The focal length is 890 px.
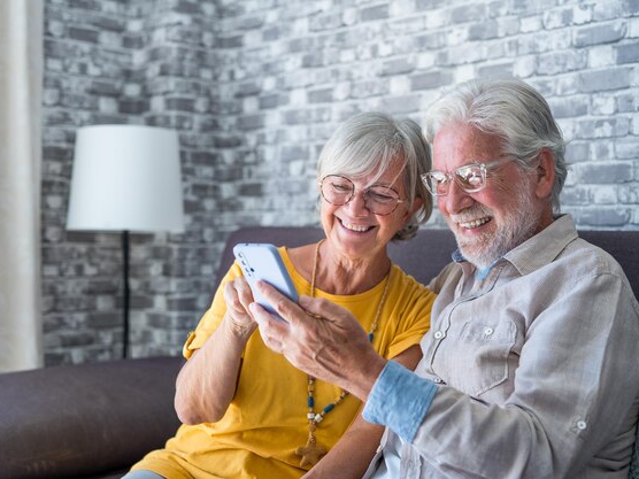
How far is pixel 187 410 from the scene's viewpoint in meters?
1.91

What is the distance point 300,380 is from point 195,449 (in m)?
0.29

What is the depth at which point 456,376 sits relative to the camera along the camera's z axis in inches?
62.8

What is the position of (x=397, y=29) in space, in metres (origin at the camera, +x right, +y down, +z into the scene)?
(0.25, -0.68, 2.92)

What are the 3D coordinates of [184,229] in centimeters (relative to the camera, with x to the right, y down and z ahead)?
(-50, -4, 333)

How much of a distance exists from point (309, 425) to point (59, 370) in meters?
0.97

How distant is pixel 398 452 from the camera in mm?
1708

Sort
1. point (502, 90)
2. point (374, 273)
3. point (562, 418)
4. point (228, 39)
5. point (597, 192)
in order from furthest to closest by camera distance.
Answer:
1. point (228, 39)
2. point (597, 192)
3. point (374, 273)
4. point (502, 90)
5. point (562, 418)

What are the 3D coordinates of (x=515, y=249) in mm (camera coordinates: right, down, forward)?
(357, 19, 1637)

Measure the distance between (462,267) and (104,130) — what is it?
1677 mm

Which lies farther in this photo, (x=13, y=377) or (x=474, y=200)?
(x=13, y=377)

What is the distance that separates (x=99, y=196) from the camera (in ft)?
10.1

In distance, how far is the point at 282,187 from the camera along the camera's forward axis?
3346 mm

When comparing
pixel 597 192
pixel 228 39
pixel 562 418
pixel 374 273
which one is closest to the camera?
pixel 562 418

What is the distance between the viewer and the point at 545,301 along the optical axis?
1506 millimetres

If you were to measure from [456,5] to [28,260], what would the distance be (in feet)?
5.61

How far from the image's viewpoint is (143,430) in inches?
92.1

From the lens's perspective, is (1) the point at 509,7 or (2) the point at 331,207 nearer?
(2) the point at 331,207

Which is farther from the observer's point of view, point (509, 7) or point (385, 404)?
point (509, 7)

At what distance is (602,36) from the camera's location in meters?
2.38

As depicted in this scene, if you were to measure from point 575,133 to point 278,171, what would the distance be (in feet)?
4.10

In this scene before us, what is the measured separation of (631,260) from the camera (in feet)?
6.08

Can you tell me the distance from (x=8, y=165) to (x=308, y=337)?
2.03m
